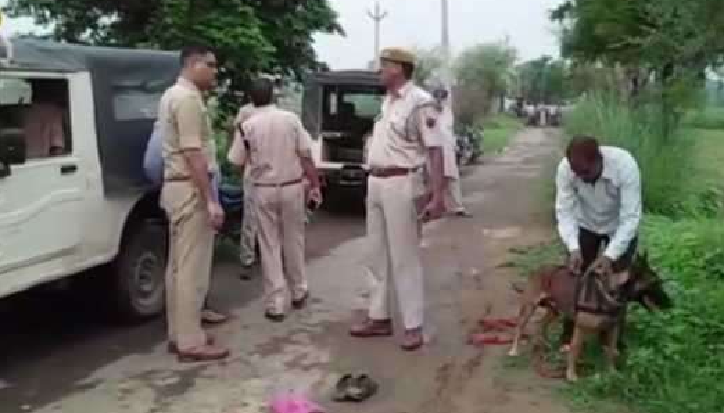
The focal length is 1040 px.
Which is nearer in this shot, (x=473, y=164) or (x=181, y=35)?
(x=181, y=35)

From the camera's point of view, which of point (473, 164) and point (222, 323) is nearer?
point (222, 323)

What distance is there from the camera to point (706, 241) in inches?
367

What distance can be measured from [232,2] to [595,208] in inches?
254

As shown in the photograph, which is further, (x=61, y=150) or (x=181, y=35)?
(x=181, y=35)

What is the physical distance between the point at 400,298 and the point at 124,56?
2653 mm

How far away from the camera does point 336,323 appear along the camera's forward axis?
7642mm

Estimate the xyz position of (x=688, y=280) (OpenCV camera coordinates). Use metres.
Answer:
(2.66, 0.60, 8.44)

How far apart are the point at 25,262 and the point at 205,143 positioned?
4.36 feet

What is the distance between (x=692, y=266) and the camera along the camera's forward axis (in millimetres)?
8819

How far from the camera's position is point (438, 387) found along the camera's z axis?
6.05 metres

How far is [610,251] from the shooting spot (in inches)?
231

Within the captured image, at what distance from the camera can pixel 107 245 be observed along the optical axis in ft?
23.0

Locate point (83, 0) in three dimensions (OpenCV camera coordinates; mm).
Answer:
(-3233, -2394, 12125)

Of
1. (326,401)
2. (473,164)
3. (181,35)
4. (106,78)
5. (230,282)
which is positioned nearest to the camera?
(326,401)

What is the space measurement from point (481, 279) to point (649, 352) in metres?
3.50

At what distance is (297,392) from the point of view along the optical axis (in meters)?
5.94

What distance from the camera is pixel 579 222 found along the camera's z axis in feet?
20.9

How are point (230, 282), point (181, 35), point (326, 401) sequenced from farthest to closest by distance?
point (181, 35)
point (230, 282)
point (326, 401)

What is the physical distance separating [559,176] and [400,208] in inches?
43.1

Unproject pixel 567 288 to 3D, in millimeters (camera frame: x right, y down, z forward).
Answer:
(1216, 487, 6125)

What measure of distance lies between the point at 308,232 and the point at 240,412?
291 inches

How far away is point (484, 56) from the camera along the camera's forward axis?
55.6 meters
